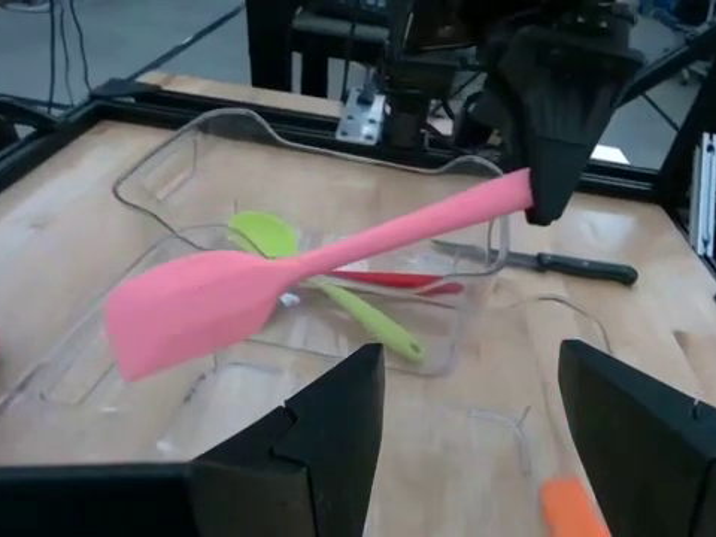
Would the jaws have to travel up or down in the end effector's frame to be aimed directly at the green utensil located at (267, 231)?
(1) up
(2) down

2

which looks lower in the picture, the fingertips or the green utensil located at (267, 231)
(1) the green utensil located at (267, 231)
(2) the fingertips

2

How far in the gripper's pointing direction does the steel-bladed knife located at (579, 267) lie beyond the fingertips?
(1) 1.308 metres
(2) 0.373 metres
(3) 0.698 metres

2

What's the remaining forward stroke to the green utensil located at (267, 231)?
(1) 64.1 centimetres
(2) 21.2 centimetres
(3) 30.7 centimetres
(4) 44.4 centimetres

3

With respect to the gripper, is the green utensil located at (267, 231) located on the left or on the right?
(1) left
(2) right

1

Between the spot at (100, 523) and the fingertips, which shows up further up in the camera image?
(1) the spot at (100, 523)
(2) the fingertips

2

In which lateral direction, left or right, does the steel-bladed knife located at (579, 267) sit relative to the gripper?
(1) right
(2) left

1

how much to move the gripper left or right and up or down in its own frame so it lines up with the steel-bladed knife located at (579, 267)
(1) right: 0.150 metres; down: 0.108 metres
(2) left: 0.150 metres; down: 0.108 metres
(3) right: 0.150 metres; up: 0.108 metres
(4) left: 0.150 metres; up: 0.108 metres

1

